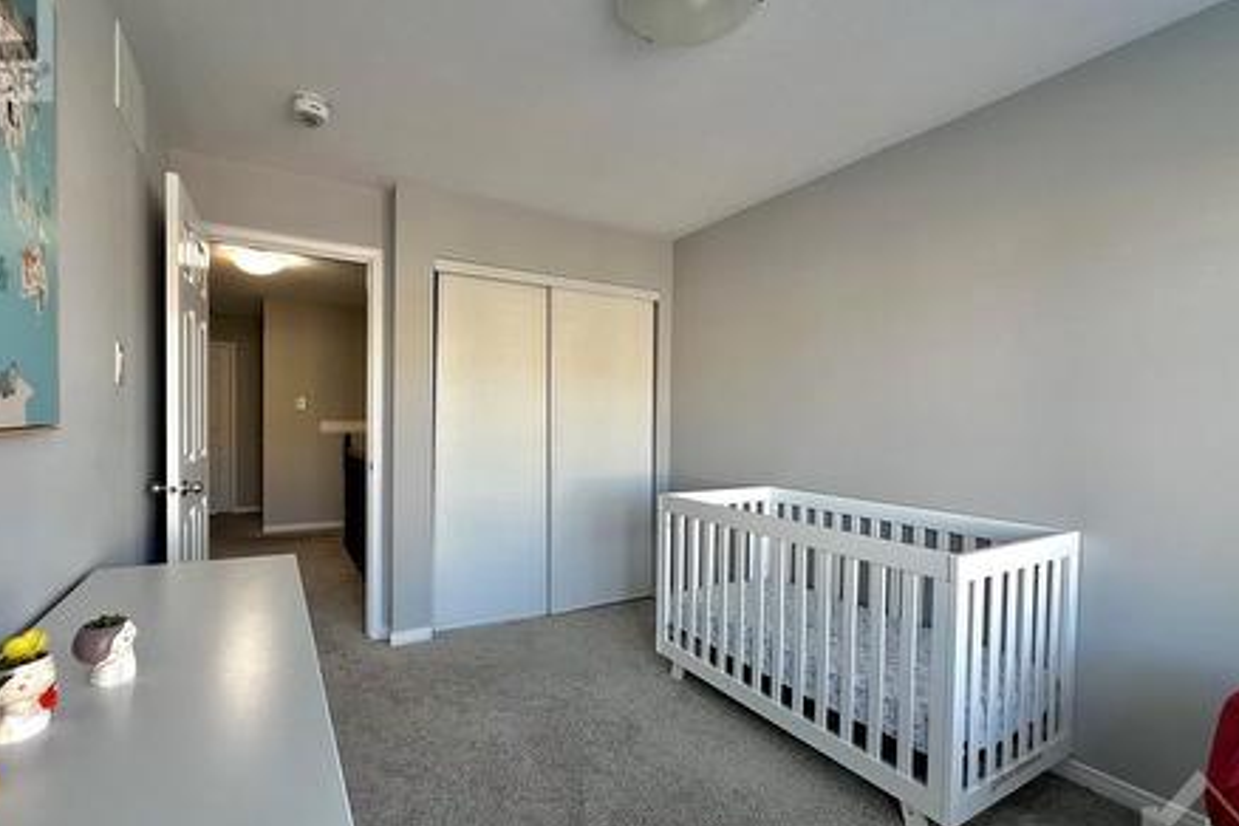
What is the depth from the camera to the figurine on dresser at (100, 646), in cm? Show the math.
Opposite edges: (105, 613), (105, 688)
Real size across the line of sight ≈ 11.7 cm
Size in the image = 688 − 613 = 75 px
Focal length ≈ 580 px
Depth = focal length × real size ÷ size in the image = 580 × 11.7 ÷ 75 = 90.5 cm
